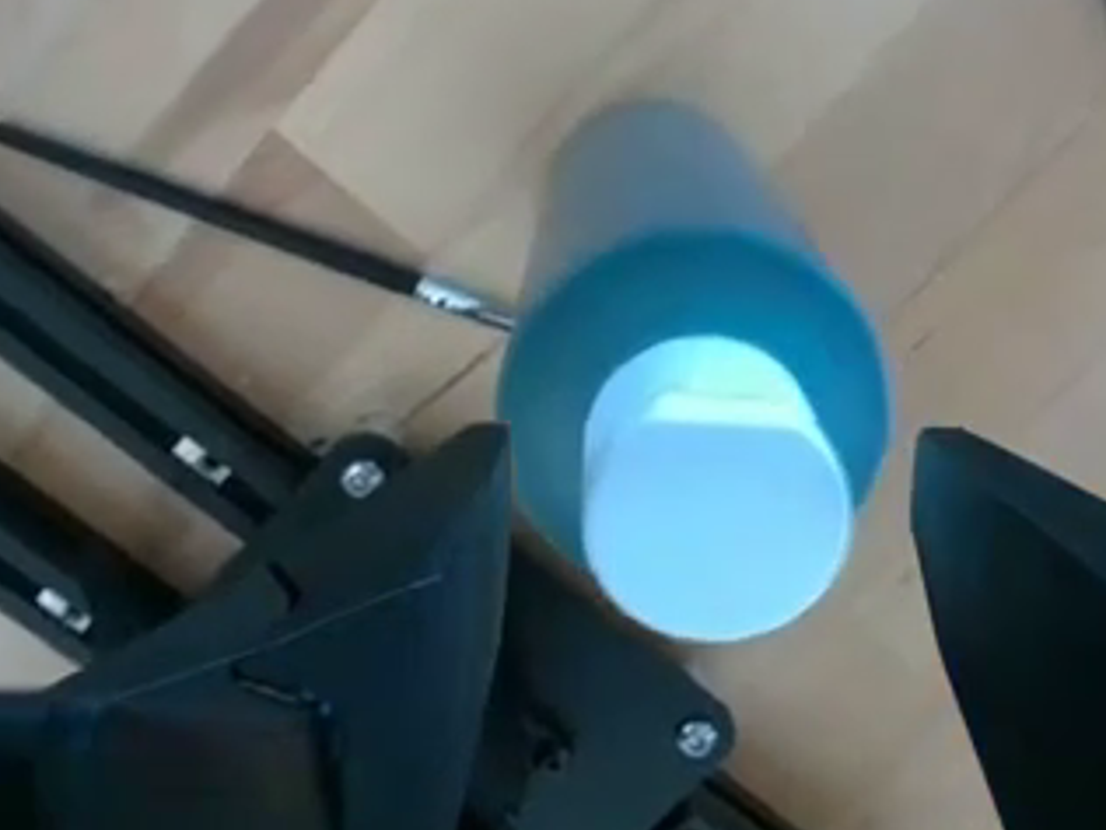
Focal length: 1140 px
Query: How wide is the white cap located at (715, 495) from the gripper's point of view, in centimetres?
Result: About 2.6 cm, judging by the image.
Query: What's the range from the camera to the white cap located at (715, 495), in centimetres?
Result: Roughly 11.2 cm from the viewpoint.
